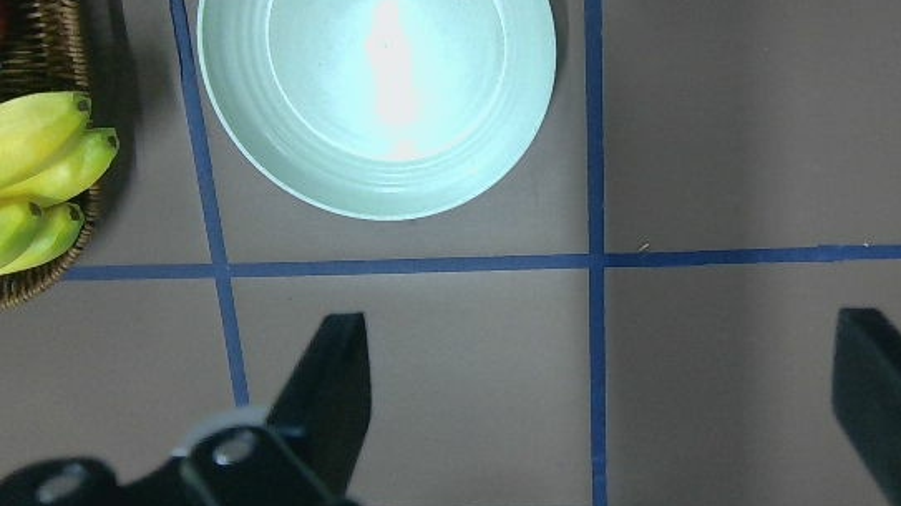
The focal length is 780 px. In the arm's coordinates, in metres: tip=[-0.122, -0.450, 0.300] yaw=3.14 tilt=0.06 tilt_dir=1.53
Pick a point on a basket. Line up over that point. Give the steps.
Basket: at (42, 53)
Where the gripper would land: (576, 67)
Error right in the image ≈ -0.306 m
Error up in the image ≈ 0.017 m
Image right, in the arm's axes = (cos(yaw), sin(yaw)) = (cos(3.14), sin(3.14)) = (-1.000, 0.002)
Image up, in the arm's axes = (-sin(yaw), cos(yaw)) = (-0.002, -1.000)
Move = error right * image right + error up * image up = -0.306 * (-1.000, 0.002) + 0.017 * (-0.002, -1.000) = (0.306, -0.018) m
New position = tip + move = (-0.122, -0.450) + (0.306, -0.018) = (0.184, -0.468) m
Length of the move = sqrt(0.306^2 + (-0.018)^2) = 0.307 m
Lined up to begin with (within 0.02 m)? 0.307 >= 0.02, so no
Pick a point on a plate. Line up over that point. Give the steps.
Plate: at (377, 45)
Where the gripper would land: (576, 67)
Error right in the image ≈ -0.114 m
Error up in the image ≈ 0.016 m
Image right, in the arm's axes = (cos(yaw), sin(yaw)) = (cos(3.14), sin(3.14)) = (-1.000, 0.002)
Image up, in the arm's axes = (-sin(yaw), cos(yaw)) = (-0.002, -1.000)
Move = error right * image right + error up * image up = -0.114 * (-1.000, 0.002) + 0.016 * (-0.002, -1.000) = (0.114, -0.016) m
New position = tip + move = (-0.122, -0.450) + (0.114, -0.016) = (-0.008, -0.466) m
Length of the move = sqrt(0.114^2 + (-0.016)^2) = 0.115 m
Lined up to begin with (within 0.02 m)? 0.115 >= 0.02, so no
